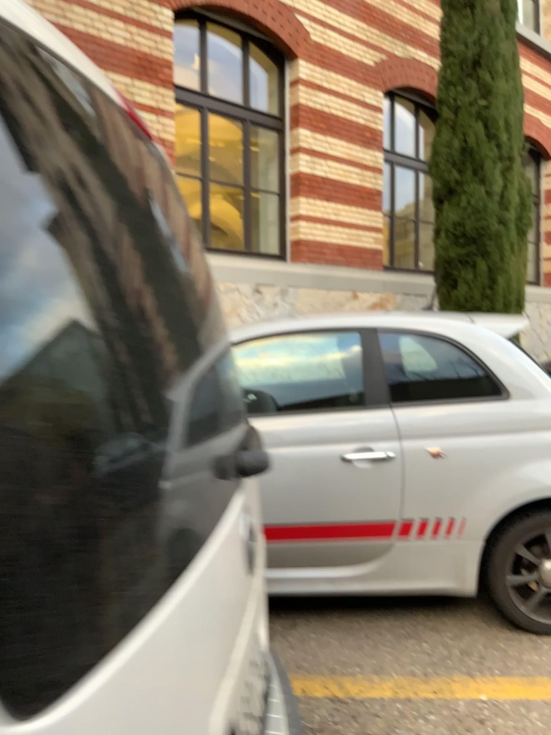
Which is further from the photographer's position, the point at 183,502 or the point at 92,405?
the point at 183,502

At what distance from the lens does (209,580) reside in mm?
771

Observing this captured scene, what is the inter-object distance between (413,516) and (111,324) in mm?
2424

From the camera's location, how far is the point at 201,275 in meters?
0.99

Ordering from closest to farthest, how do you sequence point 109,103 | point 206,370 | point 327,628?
1. point 109,103
2. point 206,370
3. point 327,628

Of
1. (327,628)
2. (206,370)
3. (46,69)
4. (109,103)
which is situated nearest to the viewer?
(46,69)

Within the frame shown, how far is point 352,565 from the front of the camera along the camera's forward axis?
2779 mm

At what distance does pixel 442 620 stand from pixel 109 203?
271 cm

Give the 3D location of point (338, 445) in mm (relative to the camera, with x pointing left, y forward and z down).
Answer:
(-287, 2752, 381)

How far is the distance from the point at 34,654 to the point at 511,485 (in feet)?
8.55

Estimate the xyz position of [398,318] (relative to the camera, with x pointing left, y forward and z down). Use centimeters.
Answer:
(-59, 290, -19)

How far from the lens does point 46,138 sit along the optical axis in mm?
560

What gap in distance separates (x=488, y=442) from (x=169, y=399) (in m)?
2.31

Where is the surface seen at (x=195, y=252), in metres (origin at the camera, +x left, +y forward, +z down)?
(0.13, 1.04, -0.18)

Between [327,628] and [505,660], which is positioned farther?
[327,628]

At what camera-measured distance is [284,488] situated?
2.73 m

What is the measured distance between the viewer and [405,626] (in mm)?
2777

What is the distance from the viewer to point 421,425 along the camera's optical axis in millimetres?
2760

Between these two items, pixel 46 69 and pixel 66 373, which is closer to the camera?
pixel 66 373

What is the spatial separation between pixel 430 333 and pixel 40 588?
2.66 metres

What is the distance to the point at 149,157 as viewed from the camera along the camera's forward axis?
86cm

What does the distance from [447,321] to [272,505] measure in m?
1.23

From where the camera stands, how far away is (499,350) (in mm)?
2867
